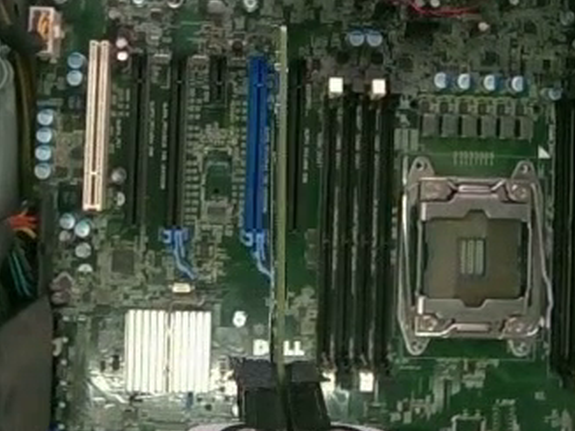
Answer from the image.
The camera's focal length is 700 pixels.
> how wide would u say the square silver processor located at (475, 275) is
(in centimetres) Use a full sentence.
Side to side, the width of the square silver processor located at (475, 275) is about 7.5 centimetres.
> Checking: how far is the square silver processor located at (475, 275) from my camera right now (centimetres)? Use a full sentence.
The square silver processor located at (475, 275) is at a depth of 36.2 centimetres.
